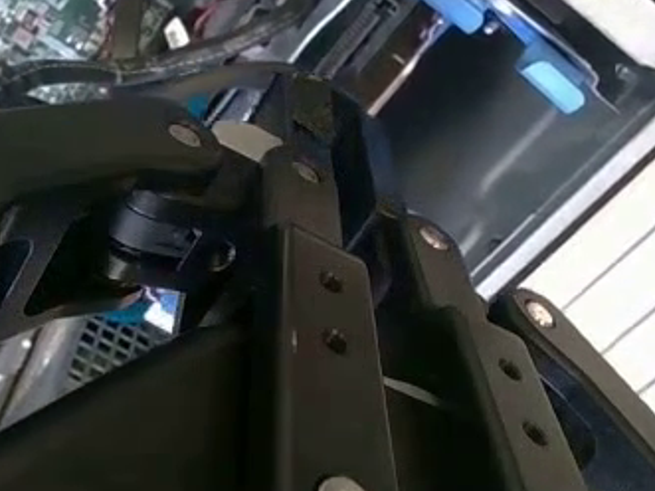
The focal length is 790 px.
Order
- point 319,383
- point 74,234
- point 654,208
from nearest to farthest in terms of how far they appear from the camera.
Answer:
point 319,383 → point 74,234 → point 654,208

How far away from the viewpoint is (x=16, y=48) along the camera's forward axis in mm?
304

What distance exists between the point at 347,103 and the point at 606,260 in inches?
11.28

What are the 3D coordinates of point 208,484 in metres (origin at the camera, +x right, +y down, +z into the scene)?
(-0.011, 0.021, 0.071)

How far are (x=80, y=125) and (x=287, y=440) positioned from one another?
0.167 feet

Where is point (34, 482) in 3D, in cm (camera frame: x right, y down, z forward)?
(-2.3, 1.9, 6.3)

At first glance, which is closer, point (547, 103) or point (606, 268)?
point (547, 103)

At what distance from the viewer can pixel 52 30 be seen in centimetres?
30.1

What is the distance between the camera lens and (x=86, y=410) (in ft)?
0.232

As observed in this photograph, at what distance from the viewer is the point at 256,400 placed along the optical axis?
0.077 m

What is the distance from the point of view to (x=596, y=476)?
0.107m

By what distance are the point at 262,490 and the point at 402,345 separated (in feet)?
0.150

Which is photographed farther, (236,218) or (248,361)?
(236,218)

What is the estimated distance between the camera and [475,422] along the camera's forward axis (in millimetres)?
87

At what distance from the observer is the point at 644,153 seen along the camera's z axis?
176mm

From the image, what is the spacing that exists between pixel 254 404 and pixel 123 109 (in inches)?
1.93

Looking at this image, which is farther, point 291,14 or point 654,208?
point 654,208

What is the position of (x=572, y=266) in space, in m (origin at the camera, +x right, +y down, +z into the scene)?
(0.124, 0.010, 0.403)

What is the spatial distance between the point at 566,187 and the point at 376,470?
13.2 cm

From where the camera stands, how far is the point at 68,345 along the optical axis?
0.843ft

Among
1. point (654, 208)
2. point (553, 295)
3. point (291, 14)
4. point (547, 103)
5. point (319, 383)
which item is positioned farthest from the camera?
point (553, 295)

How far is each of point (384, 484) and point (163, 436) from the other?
20mm

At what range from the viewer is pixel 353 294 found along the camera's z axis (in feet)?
0.305
